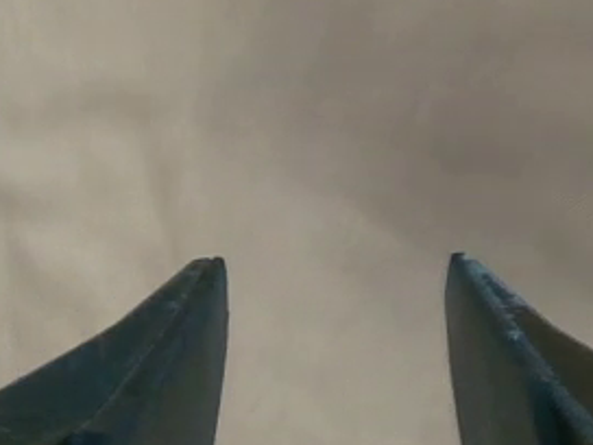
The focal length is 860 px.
How far is the spot at column 406, row 79 from where the picture was taken? Answer in cm. Roughly is fine.
17
Of the spot at column 310, row 352 and the spot at column 66, row 395, which lies nearer to the camera?
spot at column 66, row 395
farther from camera: the spot at column 528, row 356 than the spot at column 258, row 221? Write 1 for yes and 0 for no.
0
Which would the camera see as farther away: the spot at column 230, row 22 or the spot at column 410, row 404?
spot at column 410, row 404
